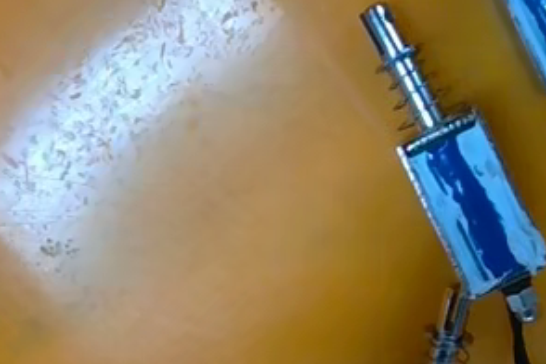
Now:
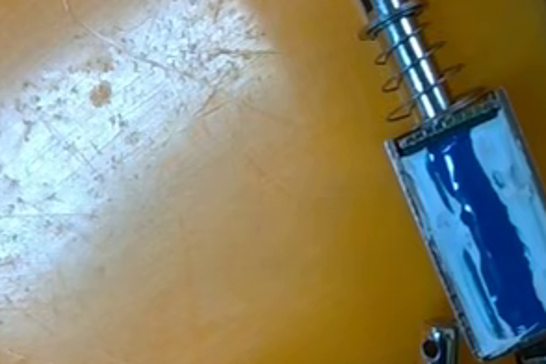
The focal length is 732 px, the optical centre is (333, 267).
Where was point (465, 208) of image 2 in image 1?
[456, 190]
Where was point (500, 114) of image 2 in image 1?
[476, 124]
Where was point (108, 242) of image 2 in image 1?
[201, 229]
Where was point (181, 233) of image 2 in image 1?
[253, 219]
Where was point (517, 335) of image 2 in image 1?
[497, 278]
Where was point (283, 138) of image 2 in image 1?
[323, 146]
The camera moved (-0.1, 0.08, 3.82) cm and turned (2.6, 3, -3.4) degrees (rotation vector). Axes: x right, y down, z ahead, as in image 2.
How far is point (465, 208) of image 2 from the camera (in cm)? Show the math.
Match in image 1: (456, 190)
Lens distortion: small
Corrected for the turn = (456, 190) rotated by (-2.6, -3, 3.4) degrees = (420, 230)
Disparity in x = 420 − 465 = -45 px
Pixels from centre = 420 − 333 = 87 px
Depth = (focal length × move right − pixels from centre × move ahead) / disparity = (732 × (-0.1) − 87 × 3.82) / (-45) = (-73.2 − 332.34) / (-45) = -405.54 / (-45) = 9.0 cm
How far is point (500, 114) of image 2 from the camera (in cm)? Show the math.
Match in image 1: (476, 124)
Lens distortion: small
Corrected for the turn = (476, 124) rotated by (-2.6, -3, 3.4) degrees = (443, 167)
Disparity in x = 443 − 500 = -57 px
Pixels from centre = 443 − 333 = 110 px
Depth = (focal length × move right − pixels from centre × move ahead) / disparity = (732 × (-0.1) − 110 × 3.82) / (-57) = (-73.2 − 420.2) / (-57) = -493.4 / (-57) = 8.7 cm
